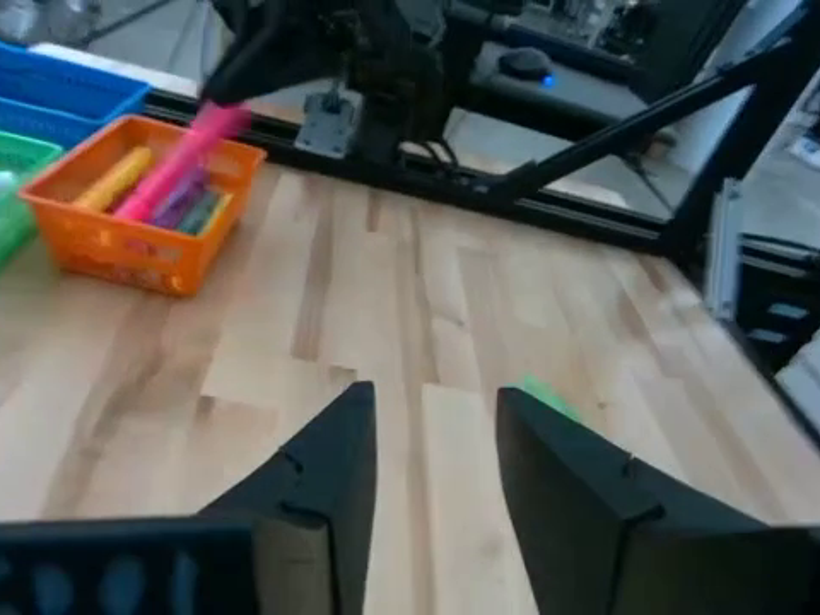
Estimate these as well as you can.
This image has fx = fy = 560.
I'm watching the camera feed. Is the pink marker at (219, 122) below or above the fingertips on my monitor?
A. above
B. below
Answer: A
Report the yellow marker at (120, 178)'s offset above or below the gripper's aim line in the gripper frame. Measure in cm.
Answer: 1 cm up
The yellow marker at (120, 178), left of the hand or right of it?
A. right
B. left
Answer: B
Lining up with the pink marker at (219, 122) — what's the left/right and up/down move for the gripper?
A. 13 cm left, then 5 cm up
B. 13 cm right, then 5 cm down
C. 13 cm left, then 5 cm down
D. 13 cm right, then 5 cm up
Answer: A
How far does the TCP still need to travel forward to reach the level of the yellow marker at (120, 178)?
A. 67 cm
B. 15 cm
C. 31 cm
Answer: C
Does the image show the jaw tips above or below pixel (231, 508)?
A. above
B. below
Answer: A
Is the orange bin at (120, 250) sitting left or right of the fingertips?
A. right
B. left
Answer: B
